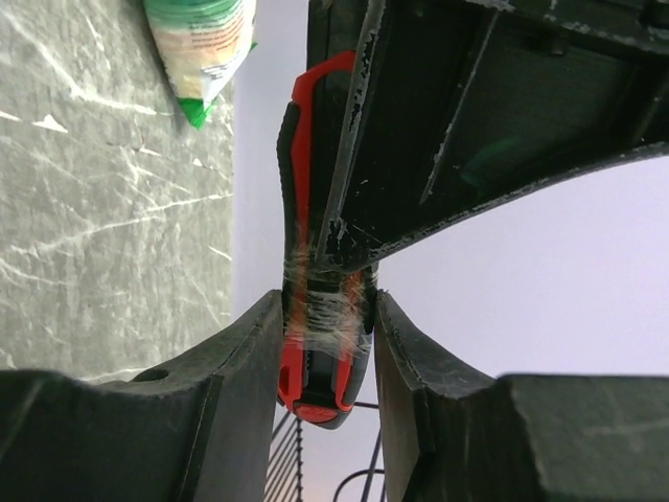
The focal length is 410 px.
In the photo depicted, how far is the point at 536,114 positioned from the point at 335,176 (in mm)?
50

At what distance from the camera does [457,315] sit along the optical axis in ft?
1.776

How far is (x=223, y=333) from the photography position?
10.2cm

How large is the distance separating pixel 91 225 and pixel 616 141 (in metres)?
0.380

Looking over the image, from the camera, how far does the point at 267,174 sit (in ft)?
1.966

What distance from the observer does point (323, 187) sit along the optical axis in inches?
4.50

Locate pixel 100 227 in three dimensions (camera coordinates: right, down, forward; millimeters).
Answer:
(-214, -19, 361)

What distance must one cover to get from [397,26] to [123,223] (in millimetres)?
373

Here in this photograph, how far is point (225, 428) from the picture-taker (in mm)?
73

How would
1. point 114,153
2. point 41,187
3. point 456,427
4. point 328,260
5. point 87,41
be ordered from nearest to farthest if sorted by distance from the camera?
point 456,427 < point 328,260 < point 41,187 < point 87,41 < point 114,153

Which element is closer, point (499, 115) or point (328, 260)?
point (499, 115)

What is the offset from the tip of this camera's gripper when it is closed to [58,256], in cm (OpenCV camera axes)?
(-21.8, -1.2, 17.1)

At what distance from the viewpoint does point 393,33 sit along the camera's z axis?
0.286 ft

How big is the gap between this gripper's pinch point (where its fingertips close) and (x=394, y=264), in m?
0.416

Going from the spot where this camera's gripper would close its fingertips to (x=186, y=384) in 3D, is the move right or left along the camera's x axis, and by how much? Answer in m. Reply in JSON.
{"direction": "left", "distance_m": 0.020}

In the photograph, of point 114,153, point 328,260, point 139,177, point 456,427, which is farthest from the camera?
point 139,177

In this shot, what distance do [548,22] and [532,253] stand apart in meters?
0.486

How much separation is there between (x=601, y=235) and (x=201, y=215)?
0.494 m

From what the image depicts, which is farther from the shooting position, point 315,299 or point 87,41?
point 87,41

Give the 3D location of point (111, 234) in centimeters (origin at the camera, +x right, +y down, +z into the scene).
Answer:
(-21.1, -1.3, 37.2)

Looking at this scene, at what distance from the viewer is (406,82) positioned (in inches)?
3.65

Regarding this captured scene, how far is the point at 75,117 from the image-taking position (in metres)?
0.330

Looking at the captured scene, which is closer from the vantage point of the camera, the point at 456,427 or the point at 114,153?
the point at 456,427

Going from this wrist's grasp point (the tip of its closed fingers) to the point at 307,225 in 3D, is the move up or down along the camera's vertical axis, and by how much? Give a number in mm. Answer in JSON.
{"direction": "up", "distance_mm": 25}

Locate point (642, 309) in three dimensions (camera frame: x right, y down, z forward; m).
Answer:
(0.362, 0.073, 0.491)

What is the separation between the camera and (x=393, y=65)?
91 millimetres

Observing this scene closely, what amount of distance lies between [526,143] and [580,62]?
0.019m
